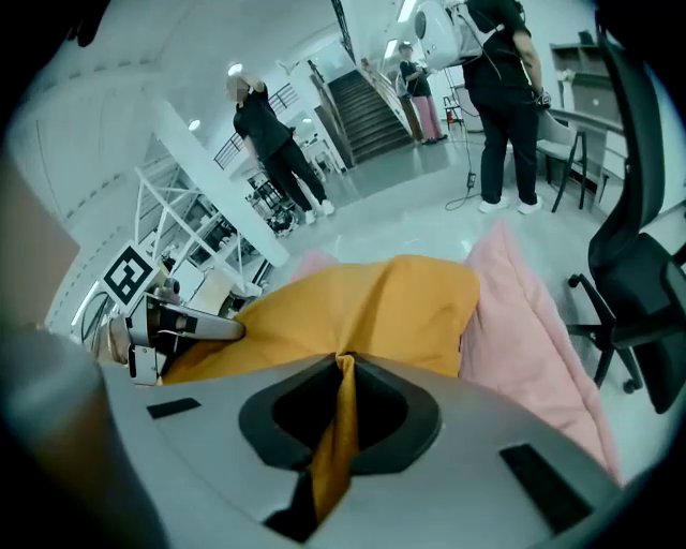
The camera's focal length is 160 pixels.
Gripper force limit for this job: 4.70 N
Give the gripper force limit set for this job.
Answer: 4.70 N
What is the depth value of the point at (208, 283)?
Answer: roughly 1.18 m
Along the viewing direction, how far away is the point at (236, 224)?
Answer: roughly 1.66 m
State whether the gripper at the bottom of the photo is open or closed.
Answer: Closed, pinching some fabric
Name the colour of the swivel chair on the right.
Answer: Black
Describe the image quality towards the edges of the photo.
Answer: The edges are distorted by a wide-angle lens and fade into dark corners.
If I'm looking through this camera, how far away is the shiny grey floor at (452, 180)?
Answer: roughly 1.18 m
